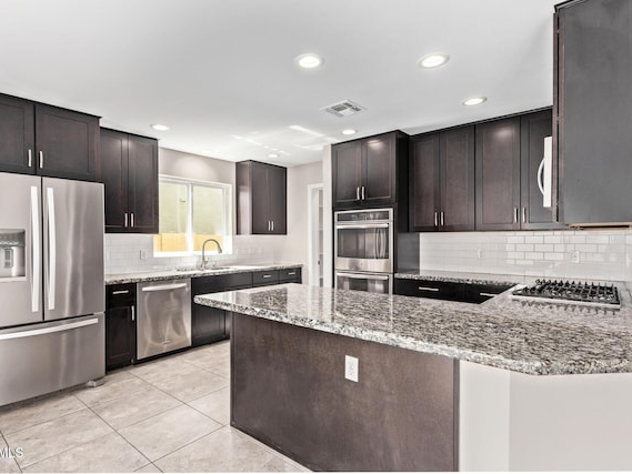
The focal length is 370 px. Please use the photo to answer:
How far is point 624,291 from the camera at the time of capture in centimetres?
270

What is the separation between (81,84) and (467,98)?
298 cm

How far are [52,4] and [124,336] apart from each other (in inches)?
112

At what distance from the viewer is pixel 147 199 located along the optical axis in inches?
160

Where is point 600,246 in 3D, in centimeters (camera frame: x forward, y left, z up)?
(343, -253, -9)

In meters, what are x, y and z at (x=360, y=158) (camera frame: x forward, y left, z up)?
(4.25, -0.50, 0.90)

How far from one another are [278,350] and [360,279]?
7.29ft

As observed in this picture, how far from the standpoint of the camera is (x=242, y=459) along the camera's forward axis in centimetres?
210

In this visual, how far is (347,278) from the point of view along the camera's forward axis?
170 inches

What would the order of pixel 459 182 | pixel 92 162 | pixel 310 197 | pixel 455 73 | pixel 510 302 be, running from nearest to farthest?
pixel 510 302, pixel 455 73, pixel 92 162, pixel 459 182, pixel 310 197

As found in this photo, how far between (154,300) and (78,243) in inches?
40.1

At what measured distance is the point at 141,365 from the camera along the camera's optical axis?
3681 millimetres

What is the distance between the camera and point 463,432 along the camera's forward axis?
1460 mm

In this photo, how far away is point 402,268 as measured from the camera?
13.4 feet

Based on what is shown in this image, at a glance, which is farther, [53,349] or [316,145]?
[316,145]

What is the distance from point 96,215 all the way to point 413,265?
10.8 ft

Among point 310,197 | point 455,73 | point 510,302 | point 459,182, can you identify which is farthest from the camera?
point 310,197

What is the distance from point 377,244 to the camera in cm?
408

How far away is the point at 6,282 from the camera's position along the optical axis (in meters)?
2.64

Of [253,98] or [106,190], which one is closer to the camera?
[253,98]

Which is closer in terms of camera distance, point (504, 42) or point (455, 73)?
point (504, 42)

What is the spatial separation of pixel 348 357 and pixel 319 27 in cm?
174

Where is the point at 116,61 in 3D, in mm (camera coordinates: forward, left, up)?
(2322, 1283, 1125)
